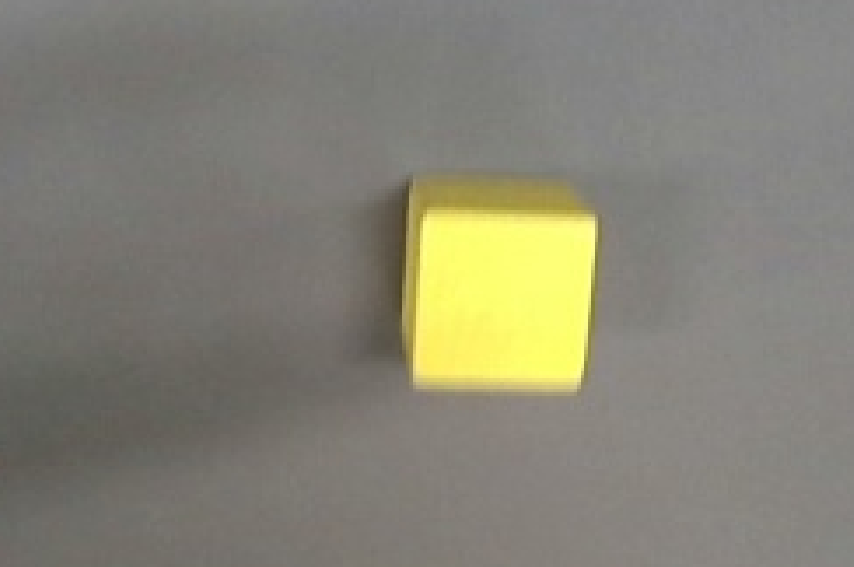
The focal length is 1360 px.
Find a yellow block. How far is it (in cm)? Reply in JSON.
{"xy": [498, 299], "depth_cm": 37.5}
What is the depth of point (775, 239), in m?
0.424
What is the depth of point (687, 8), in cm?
40.5
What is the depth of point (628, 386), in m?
0.431
